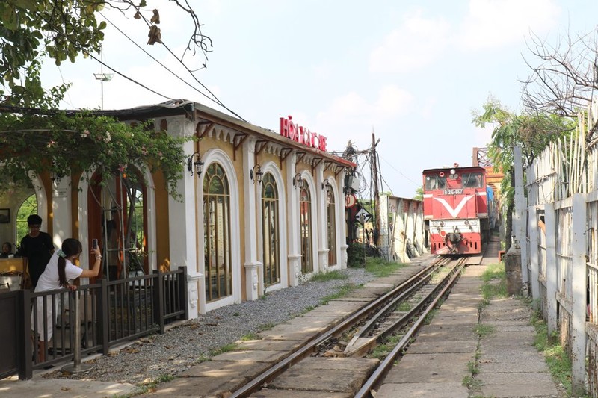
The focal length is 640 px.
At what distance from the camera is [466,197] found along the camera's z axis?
26938 millimetres

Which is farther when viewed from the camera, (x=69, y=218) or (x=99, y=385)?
(x=69, y=218)

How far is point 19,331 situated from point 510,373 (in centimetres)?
562

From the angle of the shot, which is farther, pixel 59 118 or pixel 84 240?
pixel 84 240

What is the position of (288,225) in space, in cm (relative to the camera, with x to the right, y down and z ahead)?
(-30, 74, 1764)

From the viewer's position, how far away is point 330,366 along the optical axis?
8.28 m

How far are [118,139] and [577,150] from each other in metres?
6.32

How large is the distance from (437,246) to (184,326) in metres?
18.4

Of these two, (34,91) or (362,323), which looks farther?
(362,323)

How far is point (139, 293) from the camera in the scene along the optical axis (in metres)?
9.63

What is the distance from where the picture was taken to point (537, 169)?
11.0 meters

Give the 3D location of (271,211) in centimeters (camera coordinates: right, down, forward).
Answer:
(-70, 33, 1652)

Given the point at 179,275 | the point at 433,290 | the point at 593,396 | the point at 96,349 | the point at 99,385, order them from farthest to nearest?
the point at 433,290, the point at 179,275, the point at 96,349, the point at 99,385, the point at 593,396

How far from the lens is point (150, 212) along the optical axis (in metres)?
11.9

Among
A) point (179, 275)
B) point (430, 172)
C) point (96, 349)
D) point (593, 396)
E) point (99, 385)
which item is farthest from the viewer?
point (430, 172)

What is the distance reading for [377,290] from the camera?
55.6 feet

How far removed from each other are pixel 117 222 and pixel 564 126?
40.6 feet

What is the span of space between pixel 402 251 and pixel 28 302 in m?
23.0

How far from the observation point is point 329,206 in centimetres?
2217

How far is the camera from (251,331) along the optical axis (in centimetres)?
1069

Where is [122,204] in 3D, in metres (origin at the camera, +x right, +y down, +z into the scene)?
(-3.38, 0.11, 12.25)

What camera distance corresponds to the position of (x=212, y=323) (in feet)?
37.0

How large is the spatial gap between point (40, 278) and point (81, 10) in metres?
3.55
